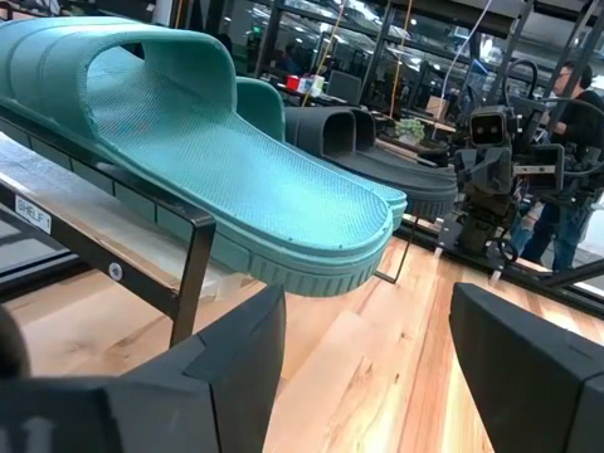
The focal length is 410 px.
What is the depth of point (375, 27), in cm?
460.7
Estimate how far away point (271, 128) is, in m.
0.335
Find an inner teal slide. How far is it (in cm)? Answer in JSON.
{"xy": [145, 111], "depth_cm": 22.0}
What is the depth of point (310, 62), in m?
4.841
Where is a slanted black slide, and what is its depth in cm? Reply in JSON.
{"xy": [321, 127], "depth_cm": 36.0}
